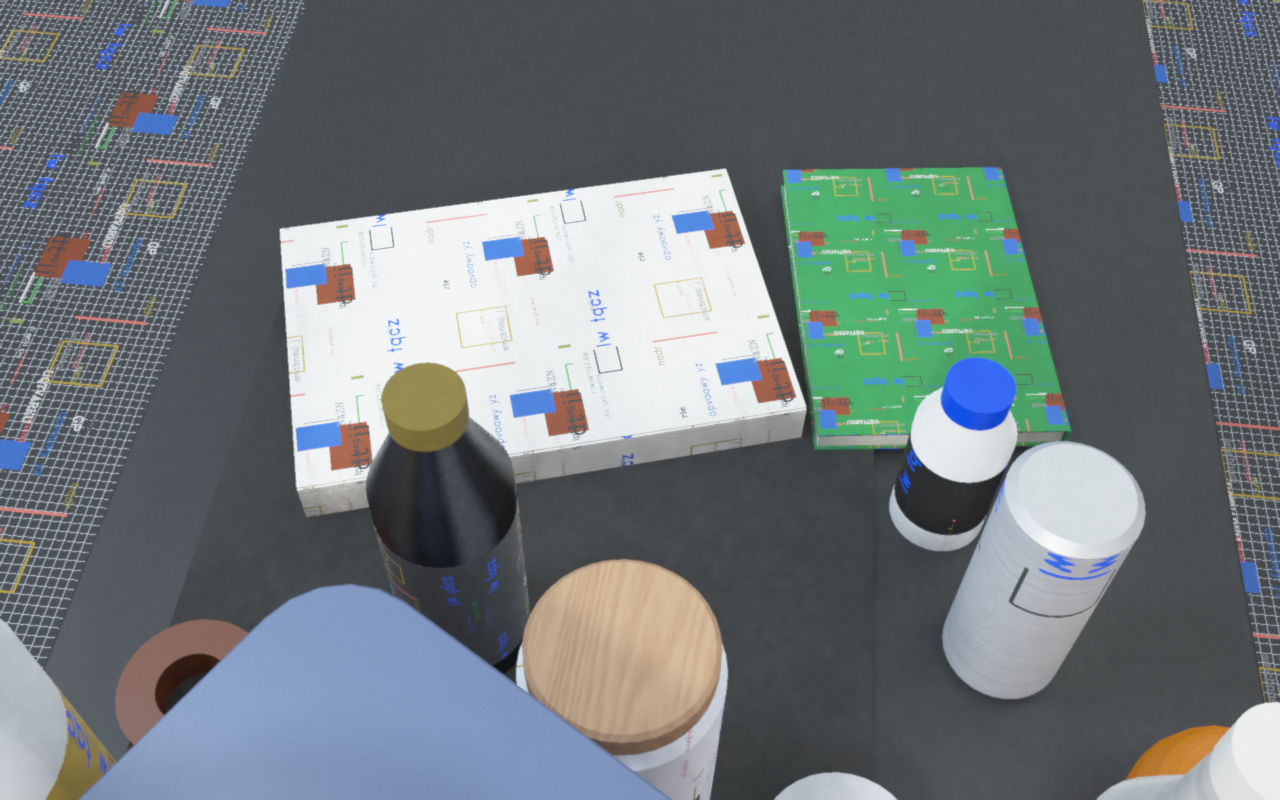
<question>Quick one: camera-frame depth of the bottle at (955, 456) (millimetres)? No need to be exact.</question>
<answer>Roughly 599 mm.</answer>
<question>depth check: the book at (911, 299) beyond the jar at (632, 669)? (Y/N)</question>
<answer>Y.</answer>
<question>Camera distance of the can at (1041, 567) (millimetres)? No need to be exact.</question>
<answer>Looks like 520 mm.</answer>
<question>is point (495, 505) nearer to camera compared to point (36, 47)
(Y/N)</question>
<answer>Y.</answer>
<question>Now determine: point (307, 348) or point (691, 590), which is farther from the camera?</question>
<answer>Point (307, 348) is more distant.</answer>
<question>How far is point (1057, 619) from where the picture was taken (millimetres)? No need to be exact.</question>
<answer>Approximately 547 mm.</answer>
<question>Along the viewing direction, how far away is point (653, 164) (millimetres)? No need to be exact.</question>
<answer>I'd say 812 mm.</answer>
